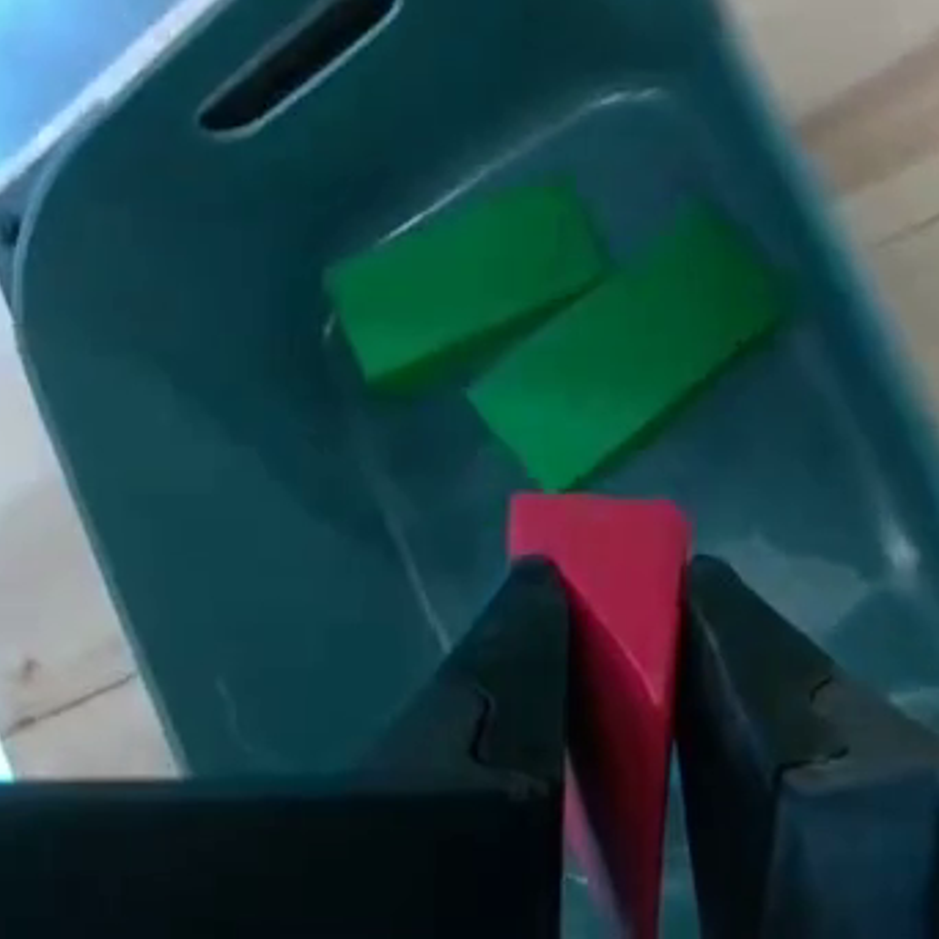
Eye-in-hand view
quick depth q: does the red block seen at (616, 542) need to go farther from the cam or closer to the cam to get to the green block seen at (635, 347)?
Farther
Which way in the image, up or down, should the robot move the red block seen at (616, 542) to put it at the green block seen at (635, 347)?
Up
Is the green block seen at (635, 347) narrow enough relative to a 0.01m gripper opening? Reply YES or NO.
NO
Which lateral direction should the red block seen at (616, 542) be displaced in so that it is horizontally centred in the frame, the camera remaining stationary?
Left
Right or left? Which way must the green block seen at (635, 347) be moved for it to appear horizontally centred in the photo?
Left
